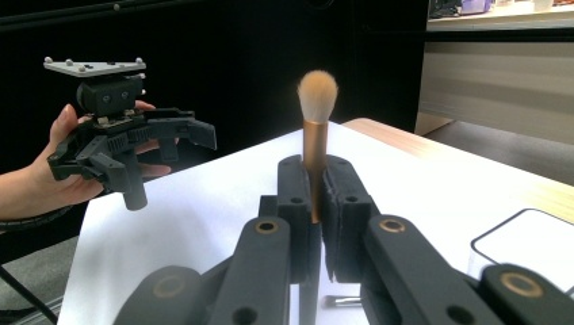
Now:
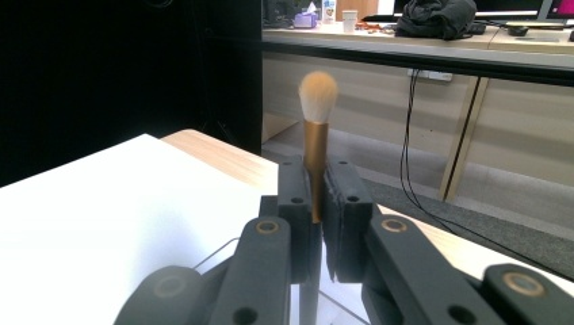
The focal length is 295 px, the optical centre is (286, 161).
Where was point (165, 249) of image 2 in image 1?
hidden
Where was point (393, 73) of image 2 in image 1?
out of view
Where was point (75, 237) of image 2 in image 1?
hidden
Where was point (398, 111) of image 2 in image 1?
out of view
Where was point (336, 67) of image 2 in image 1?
[517, 54]
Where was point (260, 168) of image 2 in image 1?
[456, 157]
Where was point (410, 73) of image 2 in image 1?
out of view
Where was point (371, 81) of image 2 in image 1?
out of view
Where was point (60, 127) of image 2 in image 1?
[237, 119]
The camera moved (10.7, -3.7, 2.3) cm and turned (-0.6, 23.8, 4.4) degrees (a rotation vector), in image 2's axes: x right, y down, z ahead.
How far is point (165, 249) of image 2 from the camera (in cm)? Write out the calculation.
Match in image 1: hidden, so can't triangulate
Estimated depth ≈ 34.2 cm
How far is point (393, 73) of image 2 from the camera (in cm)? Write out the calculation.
Match in image 1: out of view, so can't triangulate
Estimated depth ≈ 131.9 cm
